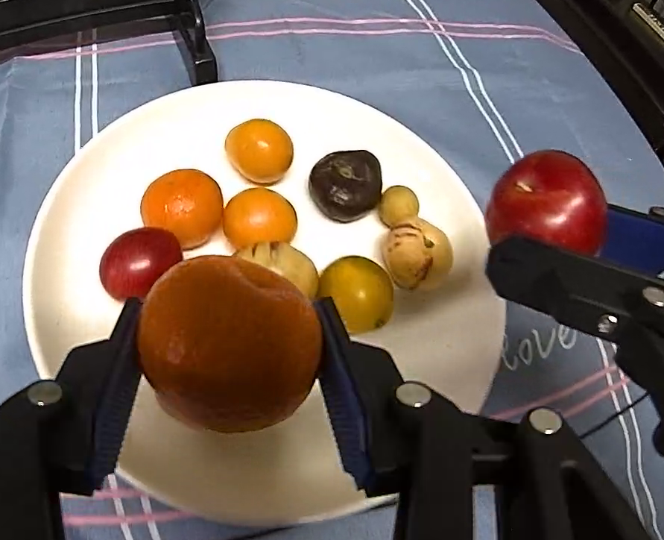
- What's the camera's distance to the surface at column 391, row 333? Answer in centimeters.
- I'd say 25.2 cm.
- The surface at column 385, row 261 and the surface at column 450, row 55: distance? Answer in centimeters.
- About 21.9 cm, straight-line.
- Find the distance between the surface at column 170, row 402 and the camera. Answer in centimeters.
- Close to 9.6 cm.
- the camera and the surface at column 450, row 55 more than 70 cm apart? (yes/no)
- no
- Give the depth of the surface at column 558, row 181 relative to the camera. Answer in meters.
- Approximately 0.115 m.
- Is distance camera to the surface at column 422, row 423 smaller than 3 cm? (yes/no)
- no
